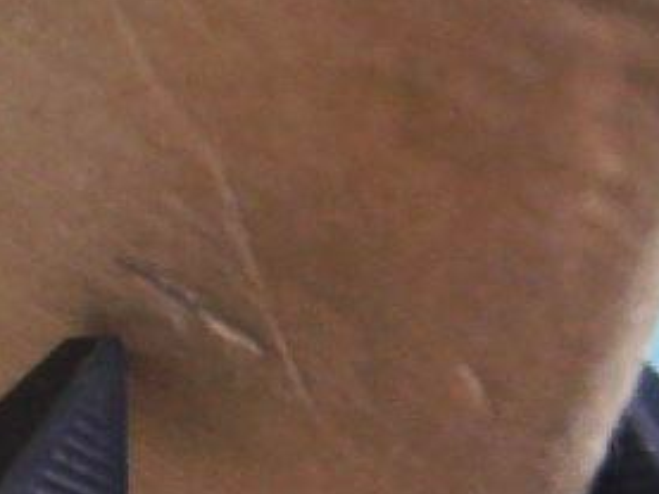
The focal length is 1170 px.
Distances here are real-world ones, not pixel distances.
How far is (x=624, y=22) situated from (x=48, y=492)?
0.193 feet

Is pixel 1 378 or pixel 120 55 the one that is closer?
pixel 120 55

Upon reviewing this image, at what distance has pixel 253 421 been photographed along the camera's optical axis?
0.121 meters

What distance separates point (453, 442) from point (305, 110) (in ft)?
0.118

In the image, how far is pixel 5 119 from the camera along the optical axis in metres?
0.107

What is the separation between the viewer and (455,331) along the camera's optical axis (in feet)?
0.311

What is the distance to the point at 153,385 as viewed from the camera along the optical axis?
0.416 ft

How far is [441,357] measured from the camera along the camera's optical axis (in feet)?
0.321

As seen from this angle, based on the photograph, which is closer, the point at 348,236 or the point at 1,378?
the point at 348,236

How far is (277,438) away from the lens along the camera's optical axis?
12.1 centimetres

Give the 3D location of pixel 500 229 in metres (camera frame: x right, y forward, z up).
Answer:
(0.012, 0.084, 0.001)

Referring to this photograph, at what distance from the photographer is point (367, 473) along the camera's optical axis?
0.116 metres

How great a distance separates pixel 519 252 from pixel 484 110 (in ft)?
0.041

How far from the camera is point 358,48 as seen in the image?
7.9cm

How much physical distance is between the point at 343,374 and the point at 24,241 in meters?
0.037

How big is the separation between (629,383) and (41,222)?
5.8 centimetres

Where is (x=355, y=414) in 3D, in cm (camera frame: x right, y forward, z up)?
(0.2, 11.0, -1.5)

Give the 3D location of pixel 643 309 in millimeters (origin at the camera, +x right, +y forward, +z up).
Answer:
(23, 86, -4)

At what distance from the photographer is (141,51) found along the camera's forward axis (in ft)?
0.296

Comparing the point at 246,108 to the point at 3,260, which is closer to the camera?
the point at 246,108

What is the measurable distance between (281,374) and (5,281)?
0.036 metres
